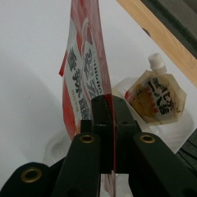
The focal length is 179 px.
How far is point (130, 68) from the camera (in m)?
0.41
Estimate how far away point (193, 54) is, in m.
1.29
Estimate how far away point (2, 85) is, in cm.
34.4
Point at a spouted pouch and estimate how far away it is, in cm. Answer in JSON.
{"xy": [158, 100], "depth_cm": 28.2}
